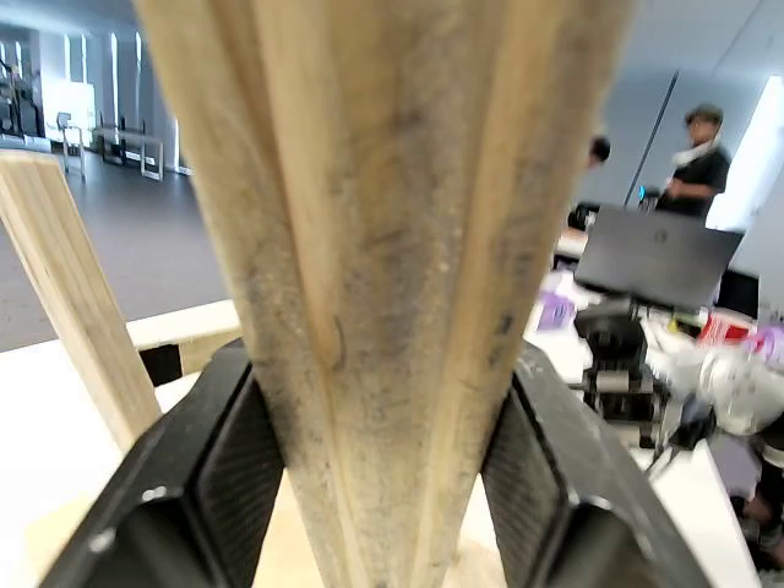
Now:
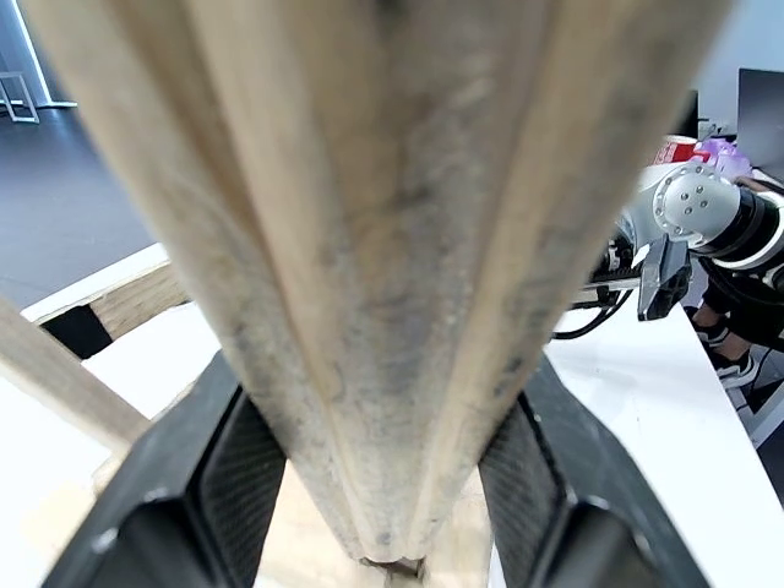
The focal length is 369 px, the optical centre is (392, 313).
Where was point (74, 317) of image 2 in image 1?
[163, 352]
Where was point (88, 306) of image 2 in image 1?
[177, 346]
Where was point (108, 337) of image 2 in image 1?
[180, 372]
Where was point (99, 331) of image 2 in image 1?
[177, 366]
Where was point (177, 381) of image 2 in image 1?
hidden
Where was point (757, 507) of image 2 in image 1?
out of view
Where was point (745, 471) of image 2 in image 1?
out of view
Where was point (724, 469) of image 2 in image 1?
out of view
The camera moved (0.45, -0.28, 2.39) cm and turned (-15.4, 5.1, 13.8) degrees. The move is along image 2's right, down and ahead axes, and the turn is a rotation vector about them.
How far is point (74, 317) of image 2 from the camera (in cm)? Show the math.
In image 1: (163, 352)
Lens distortion: small
Corrected for the turn = (163, 352) rotated by (15.4, -5.1, -13.8) degrees = (123, 313)
Shift in x = 123 - 74 = 49 px
Pixels from centre = 123 - 392 = -269 px
Depth = (focal length * move right - pixels from centre * move ahead) / shift = (369 * 0.45 - (-269) * 2.39) / 49 = (166.05 - (-642.91)) / 49 = 808.96 / 49 = 16.5 cm
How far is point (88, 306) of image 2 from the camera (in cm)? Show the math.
In image 1: (177, 346)
Lens distortion: small
Corrected for the turn = (177, 346) rotated by (15.4, -5.1, -13.8) degrees = (135, 304)
Shift in x = 135 - 88 = 47 px
Pixels from centre = 135 - 392 = -257 px
Depth = (focal length * move right - pixels from centre * move ahead) / shift = (369 * 0.45 - (-257) * 2.39) / 47 = (166.05 - (-614.23)) / 47 = 780.28 / 47 = 16.6 cm
